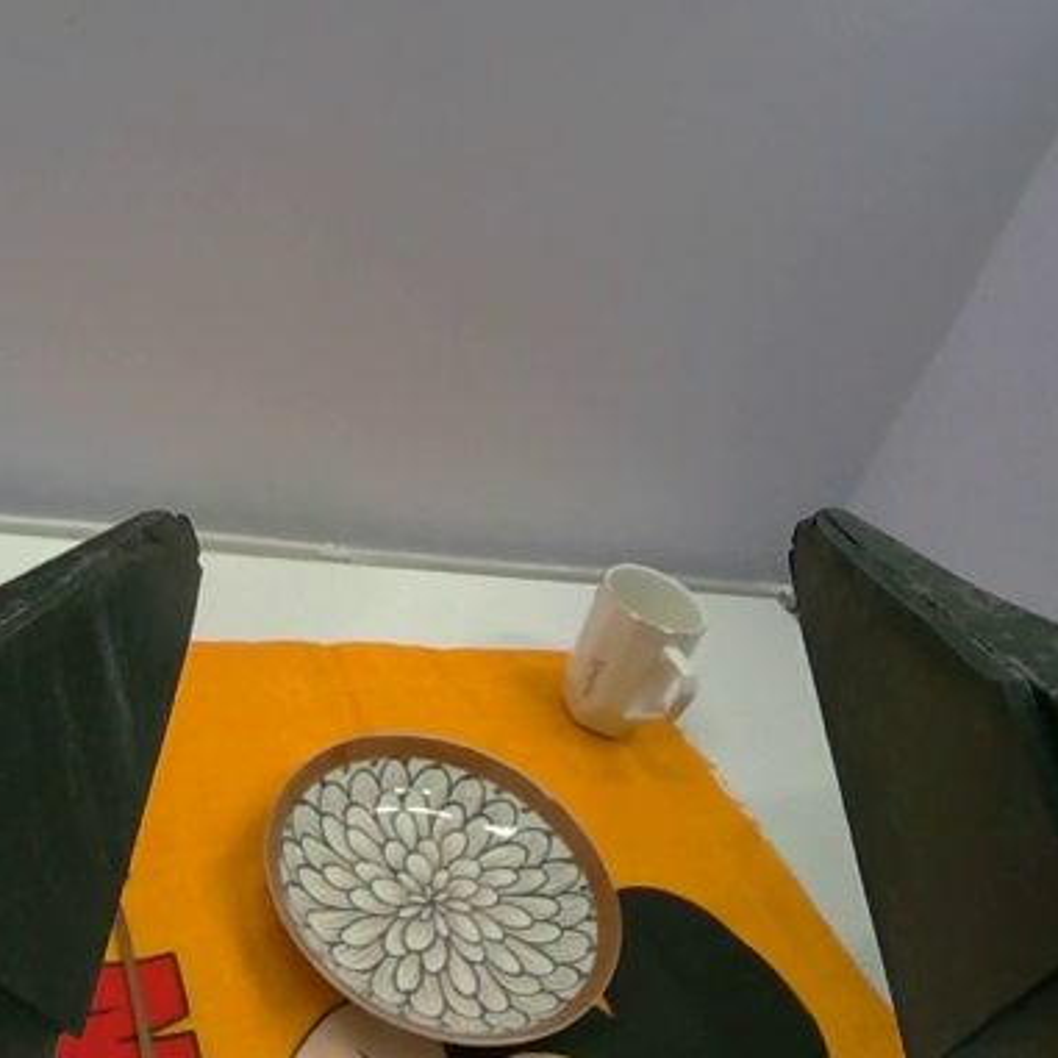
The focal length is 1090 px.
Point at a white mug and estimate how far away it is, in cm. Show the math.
Location: (631, 670)
Endpoints: (608, 733), (671, 579)
Span in pixels = sqrt((671 - 608)**2 + (733 - 579)**2) = 166 px
True span ~ 12.4 cm
Distance from the camera = focal length * true span / span in pixels = 1090 * 12.4 / 166 = 81.4 cm
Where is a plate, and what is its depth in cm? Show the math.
Location: (440, 889)
Endpoints: (278, 807), (609, 973)
Span in pixels = sqrt((609 - 278)**2 + (973 - 807)**2) = 370 px
True span ~ 20.2 cm
Distance from the camera = focal length * true span / span in pixels = 1090 * 20.2 / 370 = 59.5 cm
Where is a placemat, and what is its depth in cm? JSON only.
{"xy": [737, 967], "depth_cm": 65.7}
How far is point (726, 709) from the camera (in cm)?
92.6
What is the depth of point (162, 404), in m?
0.802
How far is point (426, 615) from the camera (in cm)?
87.8
